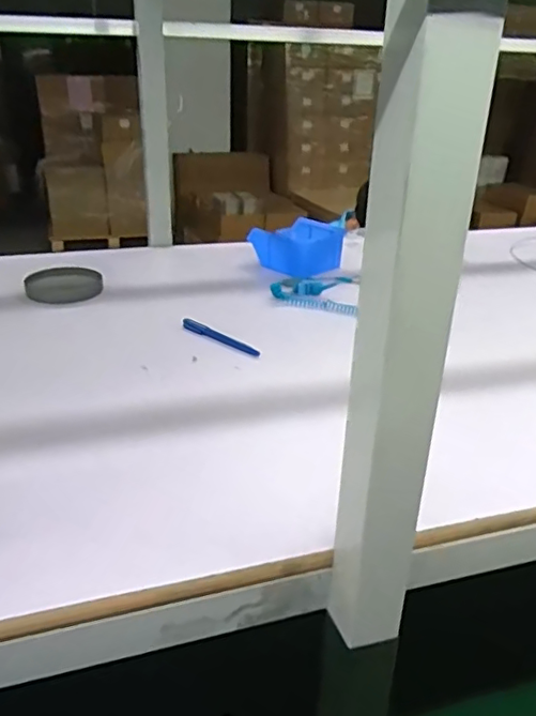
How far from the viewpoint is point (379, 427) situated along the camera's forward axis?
14.56 inches

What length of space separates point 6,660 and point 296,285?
711mm

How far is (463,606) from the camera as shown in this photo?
869mm

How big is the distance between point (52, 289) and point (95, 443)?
0.485 metres

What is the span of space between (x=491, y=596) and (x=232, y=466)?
491 mm

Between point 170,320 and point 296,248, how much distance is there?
32.0 centimetres

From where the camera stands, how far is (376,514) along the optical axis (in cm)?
39.7

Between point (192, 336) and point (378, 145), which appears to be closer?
point (378, 145)

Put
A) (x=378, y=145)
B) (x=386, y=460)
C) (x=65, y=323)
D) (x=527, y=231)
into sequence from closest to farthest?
(x=378, y=145)
(x=386, y=460)
(x=65, y=323)
(x=527, y=231)

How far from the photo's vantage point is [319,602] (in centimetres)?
47.6

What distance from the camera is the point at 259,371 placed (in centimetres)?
76.7

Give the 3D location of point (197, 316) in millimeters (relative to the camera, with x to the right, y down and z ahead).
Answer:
(-105, -62, 930)

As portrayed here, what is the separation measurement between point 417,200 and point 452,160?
0.081ft

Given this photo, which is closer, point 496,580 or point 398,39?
point 398,39

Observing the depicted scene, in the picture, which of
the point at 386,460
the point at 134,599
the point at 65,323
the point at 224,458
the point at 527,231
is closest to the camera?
the point at 386,460

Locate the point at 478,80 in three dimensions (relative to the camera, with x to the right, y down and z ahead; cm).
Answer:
(9.8, -12.9, 29.6)

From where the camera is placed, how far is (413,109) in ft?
0.969

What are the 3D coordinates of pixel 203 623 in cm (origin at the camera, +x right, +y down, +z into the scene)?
(-4.6, 19.2, 44.7)

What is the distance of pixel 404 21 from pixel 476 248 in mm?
1059

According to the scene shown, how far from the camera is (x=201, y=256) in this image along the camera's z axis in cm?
112.7

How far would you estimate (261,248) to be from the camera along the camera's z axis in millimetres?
1121

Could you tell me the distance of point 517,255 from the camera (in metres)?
1.275
